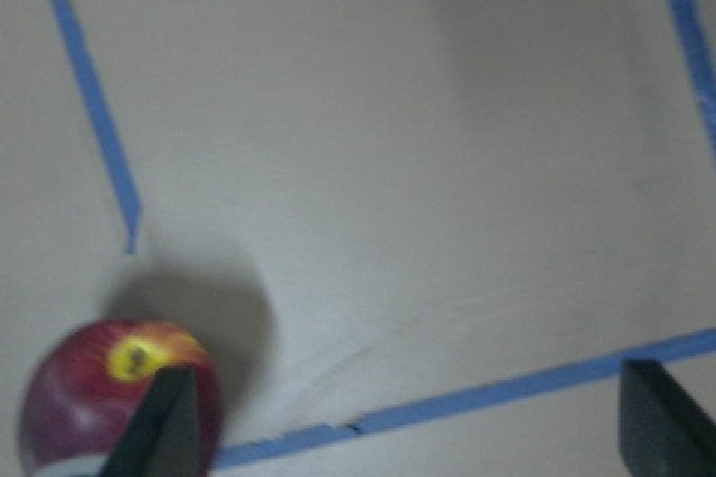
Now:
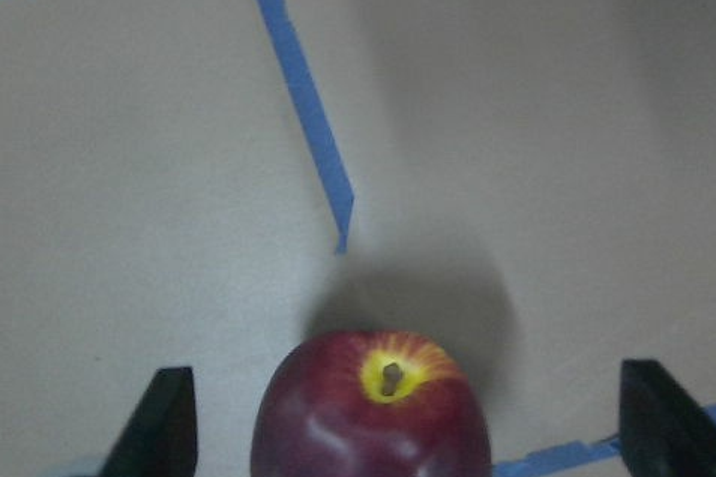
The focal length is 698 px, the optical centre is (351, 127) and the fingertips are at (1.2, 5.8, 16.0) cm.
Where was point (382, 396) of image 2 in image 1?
[124, 374]
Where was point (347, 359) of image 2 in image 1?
[100, 342]
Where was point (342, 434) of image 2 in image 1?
[81, 405]
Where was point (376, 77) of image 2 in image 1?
[160, 104]
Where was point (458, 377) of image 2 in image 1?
[196, 362]
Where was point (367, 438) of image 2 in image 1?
[106, 409]
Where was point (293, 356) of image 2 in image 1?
[63, 341]
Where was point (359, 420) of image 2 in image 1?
[102, 394]
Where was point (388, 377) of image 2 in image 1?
[132, 357]
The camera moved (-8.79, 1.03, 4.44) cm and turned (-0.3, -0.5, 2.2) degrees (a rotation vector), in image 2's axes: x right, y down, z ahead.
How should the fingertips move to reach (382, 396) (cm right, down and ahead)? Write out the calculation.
In image 1: (124, 374)
Lens distortion: small
With the camera's turn undone = (124, 374) rotated by (0.3, 0.5, -2.2) degrees = (141, 378)
Shift in x = 141 - 382 = -241 px
Pixels from centre = 141 - 351 = -210 px
Depth = (focal length * move right - pixels from centre * move ahead) / shift = (698 * (-8.79) - (-210) * 4.44) / (-241) = (-6135.42 - (-932.4)) / (-241) = -5203.02 / (-241) = 21.6 cm
Right of the camera = (x - centre x) * depth / focal length = (382 - 351) * 21.6 / 698 = 1.0 cm
Down from the camera = (y - centre y) * depth / focal length = (396 - 127) * 21.6 / 698 = 8.3 cm
Offset = (right, down, depth) - fingertips = (1.0, 8.3, 21.6) - (1.2, 5.8, 16.0) = (-0.2, 2.5, 5.6) cm
Between the fingers? no
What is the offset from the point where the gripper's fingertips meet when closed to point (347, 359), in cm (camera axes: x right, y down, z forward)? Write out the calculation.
In image 1: (100, 342)
Lens distortion: small
With the camera's turn undone = (100, 342) rotated by (0.3, 0.5, -2.2) degrees = (116, 347)
Shift in x = 116 - 347 = -231 px
Pixels from centre = 116 - 351 = -235 px
Depth = (focal length * move right - pixels from centre * move ahead) / shift = (698 * (-8.79) - (-235) * 4.44) / (-231) = (-6135.42 - (-1043.4)) / (-231) = -5092.02 / (-231) = 22.0 cm
Right of the camera = (x - centre x) * depth / focal length = (347 - 351) * 22.0 / 698 = -0.1 cm
Down from the camera = (y - centre y) * depth / focal length = (359 - 127) * 22.0 / 698 = 7.3 cm
Offset = (right, down, depth) - fingertips = (-0.1, 7.3, 22.0) - (1.2, 5.8, 16.0) = (-1.3, 1.5, 6.0) cm
Between the fingers? no
